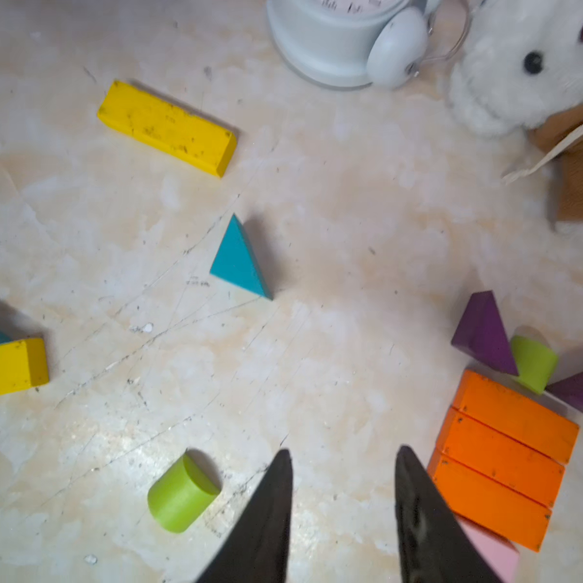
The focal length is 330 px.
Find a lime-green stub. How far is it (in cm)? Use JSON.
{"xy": [534, 364], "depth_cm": 24.5}
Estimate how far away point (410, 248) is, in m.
0.260
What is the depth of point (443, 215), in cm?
26.7
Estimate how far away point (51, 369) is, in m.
0.225
